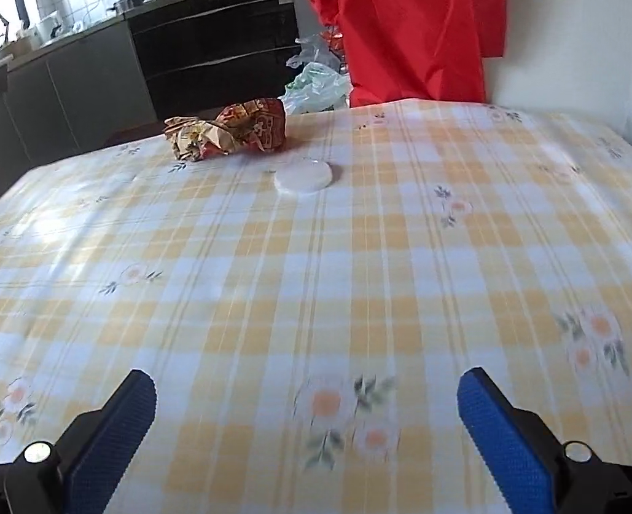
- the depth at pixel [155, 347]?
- Approximately 267 mm.
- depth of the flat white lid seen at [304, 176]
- Looks like 420 mm.
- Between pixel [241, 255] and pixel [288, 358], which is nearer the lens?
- Pixel [288, 358] is closest.
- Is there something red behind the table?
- Yes, there is
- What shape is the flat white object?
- Round, like a disc
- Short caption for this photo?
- Gripper over a checked tablecloth
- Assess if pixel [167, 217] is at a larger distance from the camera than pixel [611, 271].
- yes
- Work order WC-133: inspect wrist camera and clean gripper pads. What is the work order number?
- The work order number is WC-133.
